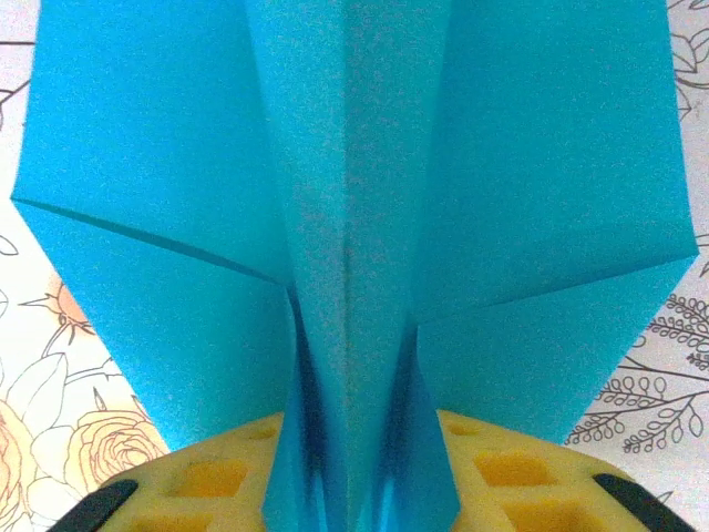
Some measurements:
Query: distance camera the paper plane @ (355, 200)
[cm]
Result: Somewhere near 7.2 cm.
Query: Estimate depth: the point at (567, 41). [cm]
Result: Roughly 7.6 cm from the viewpoint.
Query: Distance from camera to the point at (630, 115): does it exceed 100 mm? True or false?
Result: False.
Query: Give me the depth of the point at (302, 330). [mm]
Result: Its depth is about 81 mm.
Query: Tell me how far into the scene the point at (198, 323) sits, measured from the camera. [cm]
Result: 8.1 cm from the camera.
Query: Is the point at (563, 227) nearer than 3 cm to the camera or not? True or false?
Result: False.
